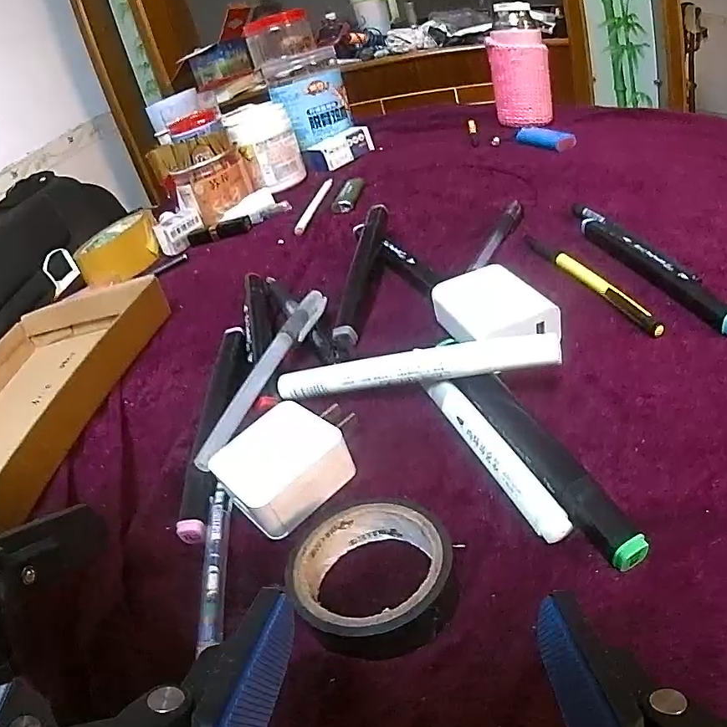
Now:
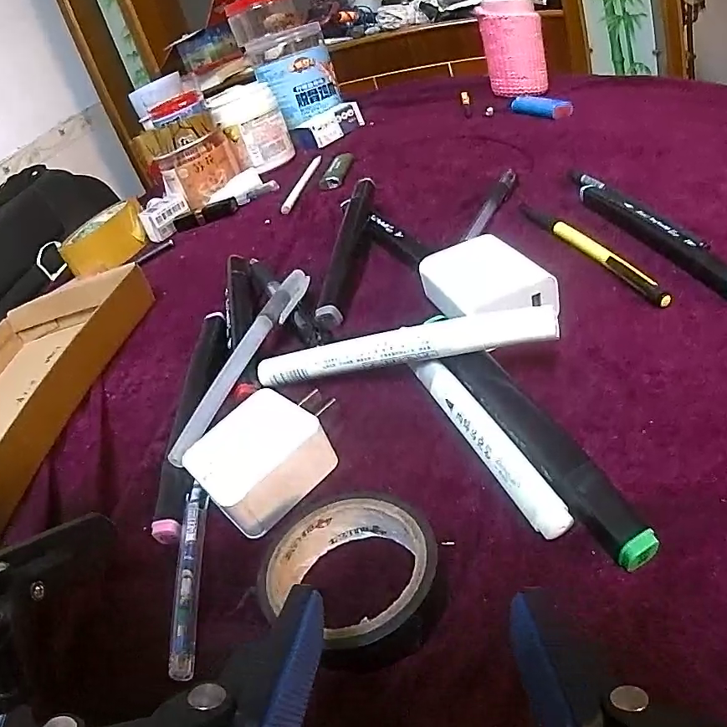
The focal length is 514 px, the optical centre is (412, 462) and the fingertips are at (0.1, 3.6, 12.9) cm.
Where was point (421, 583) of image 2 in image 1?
[437, 581]
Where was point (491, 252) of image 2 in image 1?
[498, 281]
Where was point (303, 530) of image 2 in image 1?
[326, 531]
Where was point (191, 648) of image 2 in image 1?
[218, 638]
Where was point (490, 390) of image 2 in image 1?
[498, 409]
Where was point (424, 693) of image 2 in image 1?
[439, 680]
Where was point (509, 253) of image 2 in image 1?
[514, 282]
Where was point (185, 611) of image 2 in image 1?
[212, 605]
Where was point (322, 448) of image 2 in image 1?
[342, 458]
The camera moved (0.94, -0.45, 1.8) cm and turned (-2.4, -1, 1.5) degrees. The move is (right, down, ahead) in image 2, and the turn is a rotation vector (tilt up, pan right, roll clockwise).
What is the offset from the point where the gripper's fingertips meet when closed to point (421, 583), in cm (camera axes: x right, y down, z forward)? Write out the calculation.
Match in image 1: (437, 581)
Lens distortion: small
Corrected for the turn = (437, 581) rotated by (2.4, 1, -1.5) degrees = (449, 558)
Shift in x = 449 - 421 = 28 px
Pixels from centre = 449 - 412 = 37 px
Depth = (focal length · move right - pixels from centre · move ahead) / shift = (514 · 0.94 - 37 · 1.8) / 28 = (483.16 - 66.6) / 28 = 416.56 / 28 = 14.9 cm
Right of the camera = (x - centre x) · depth / focal length = (421 - 412) · 14.9 / 514 = 0.3 cm
Down from the camera = (y - centre y) · depth / focal length = (583 - 462) · 14.9 / 514 = 3.5 cm
From the fingertips = (right, down, depth) - fingertips = (0.3, 3.5, 14.9) - (0.1, 3.6, 12.9) = (0.2, -0.1, 2.0) cm
Is that point where the fingertips would close? no
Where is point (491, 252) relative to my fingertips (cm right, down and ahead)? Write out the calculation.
Match in image 1: (498, 281)
Lens distortion: significant, but it mostly cancels in the depth
Corrected for the turn = (498, 281) rotated by (2.4, 1, -1.5) degrees = (504, 253)
Shift in x = 504 - 491 = 13 px
Pixels from centre = 504 - 412 = 92 px
Depth = (focal length · move right - pixels from centre · move ahead) / shift = (514 · 0.94 - 92 · 1.8) / 13 = (483.16 - 165.6) / 13 = 317.56 / 13 = 24.4 cm
Right of the camera ≈ 4.0 cm
Down from the camera ≈ -10.7 cm
From the fingertips = (right, down, depth) - fingertips = (4.0, -10.7, 24.4) - (0.1, 3.6, 12.9) = (3.9, -14.3, 11.5) cm
Is that point where the fingertips would close? no
